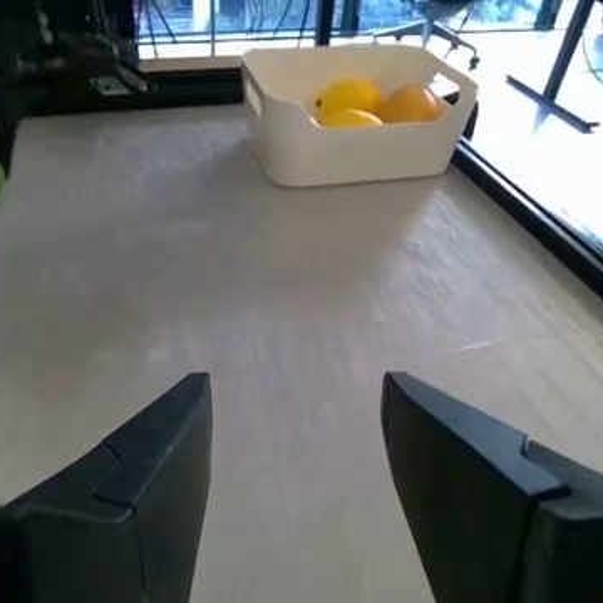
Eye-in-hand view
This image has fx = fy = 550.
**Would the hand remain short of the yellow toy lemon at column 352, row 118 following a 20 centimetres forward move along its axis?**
yep

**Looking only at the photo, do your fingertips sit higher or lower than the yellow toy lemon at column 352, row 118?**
The fingertips are lower in the photo.

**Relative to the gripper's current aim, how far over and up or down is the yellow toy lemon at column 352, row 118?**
Move 7.4 centimetres right and 3.8 centimetres up to align with the yellow toy lemon at column 352, row 118.

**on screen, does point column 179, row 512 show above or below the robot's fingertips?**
In the camera image, point column 179, row 512 is below the robot's fingertips.

